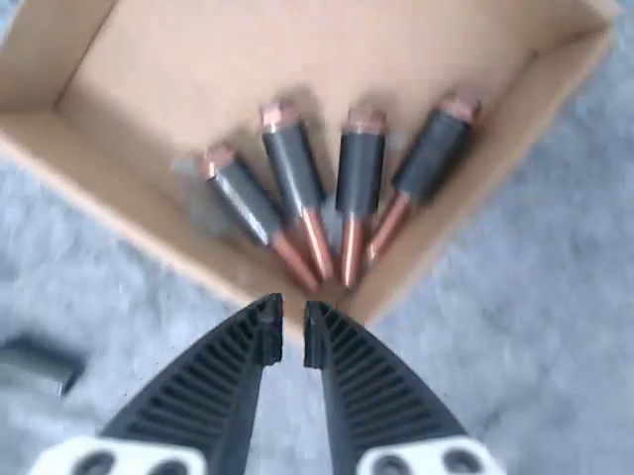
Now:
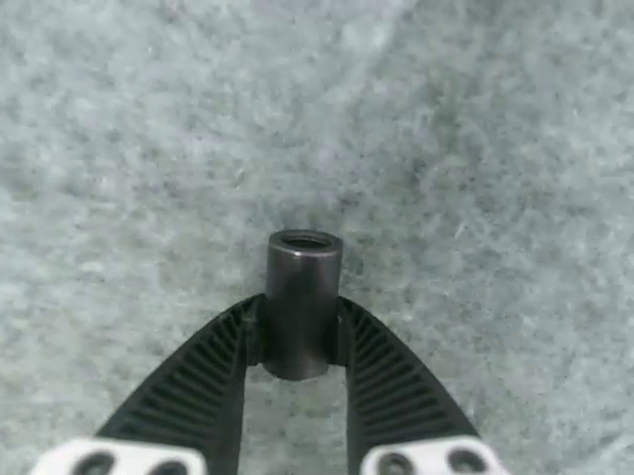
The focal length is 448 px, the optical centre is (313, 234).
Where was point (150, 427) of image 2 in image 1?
on the gripper
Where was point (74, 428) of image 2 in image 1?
out of view
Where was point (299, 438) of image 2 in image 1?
out of view
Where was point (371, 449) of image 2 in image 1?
on the gripper
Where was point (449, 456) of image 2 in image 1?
on the gripper
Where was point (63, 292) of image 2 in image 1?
out of view
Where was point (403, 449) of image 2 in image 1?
on the gripper
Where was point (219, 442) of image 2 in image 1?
on the gripper
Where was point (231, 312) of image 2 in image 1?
on the gripper
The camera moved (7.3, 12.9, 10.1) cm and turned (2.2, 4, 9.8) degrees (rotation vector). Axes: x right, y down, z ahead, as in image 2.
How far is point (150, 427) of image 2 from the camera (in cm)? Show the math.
Same point in image 1: it moves with the camera, so can't triangulate
Estimated depth ≈ 8.2 cm
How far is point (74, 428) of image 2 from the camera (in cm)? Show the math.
Same point in image 1: out of view, so can't triangulate
Estimated depth ≈ 13.0 cm
